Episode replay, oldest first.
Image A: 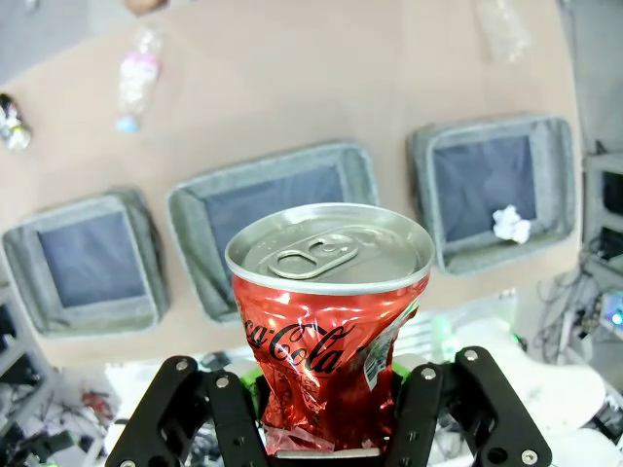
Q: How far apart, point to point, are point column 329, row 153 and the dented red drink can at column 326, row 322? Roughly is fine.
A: About 0.45m.
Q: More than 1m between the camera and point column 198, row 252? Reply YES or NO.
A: NO.
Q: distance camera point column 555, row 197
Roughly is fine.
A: About 0.54m.
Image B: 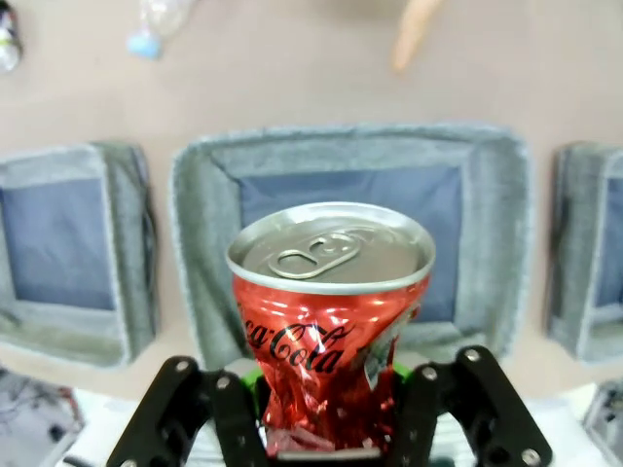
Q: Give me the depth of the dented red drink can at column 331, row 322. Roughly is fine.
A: About 0.10m.
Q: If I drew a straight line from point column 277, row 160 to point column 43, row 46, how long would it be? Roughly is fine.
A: About 0.35m.
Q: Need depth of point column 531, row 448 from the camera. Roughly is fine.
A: About 0.07m.
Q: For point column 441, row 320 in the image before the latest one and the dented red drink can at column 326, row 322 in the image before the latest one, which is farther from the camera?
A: Point column 441, row 320 in the image before the latest one.
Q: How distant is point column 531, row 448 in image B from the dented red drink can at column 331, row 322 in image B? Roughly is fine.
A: About 0.07m.
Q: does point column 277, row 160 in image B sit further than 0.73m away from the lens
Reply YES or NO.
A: NO.
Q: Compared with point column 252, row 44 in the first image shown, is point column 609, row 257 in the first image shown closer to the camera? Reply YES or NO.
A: NO.
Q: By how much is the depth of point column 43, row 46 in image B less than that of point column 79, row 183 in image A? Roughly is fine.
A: 0.21m.
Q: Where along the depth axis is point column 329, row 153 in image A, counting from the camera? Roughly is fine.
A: About 0.52m.
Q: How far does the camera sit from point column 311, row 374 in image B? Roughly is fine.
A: About 0.10m.
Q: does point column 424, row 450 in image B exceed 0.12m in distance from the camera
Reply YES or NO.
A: NO.
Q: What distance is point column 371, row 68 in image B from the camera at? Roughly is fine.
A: About 0.31m.
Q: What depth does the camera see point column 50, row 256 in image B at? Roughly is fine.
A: About 0.36m.
